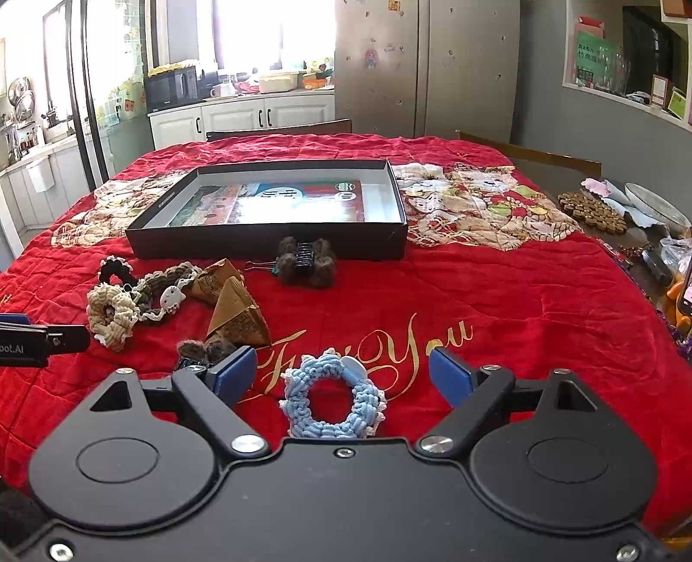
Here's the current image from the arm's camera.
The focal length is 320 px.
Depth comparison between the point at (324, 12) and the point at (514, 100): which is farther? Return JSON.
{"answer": "point at (324, 12)"}
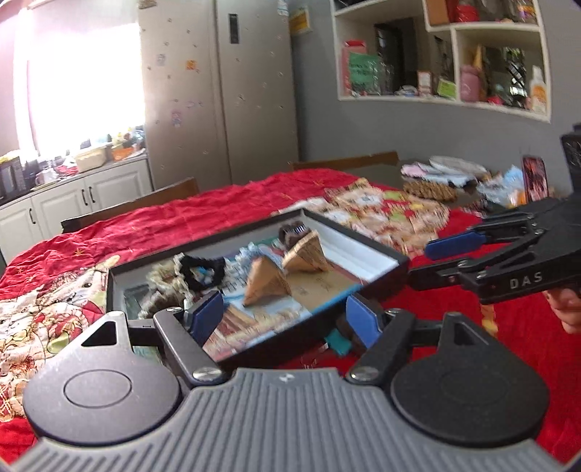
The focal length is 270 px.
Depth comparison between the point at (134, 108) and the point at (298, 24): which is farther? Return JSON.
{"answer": "point at (134, 108)"}
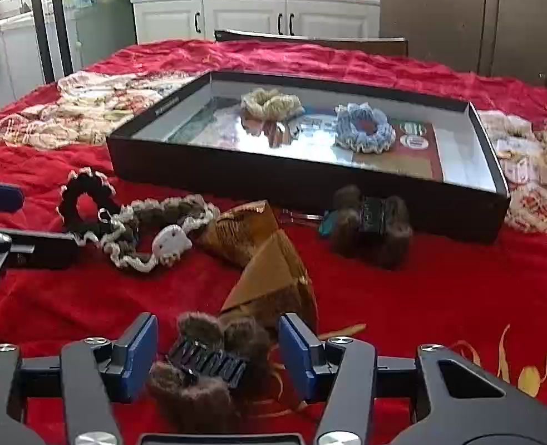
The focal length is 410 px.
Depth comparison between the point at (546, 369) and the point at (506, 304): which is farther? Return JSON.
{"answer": "point at (506, 304)"}
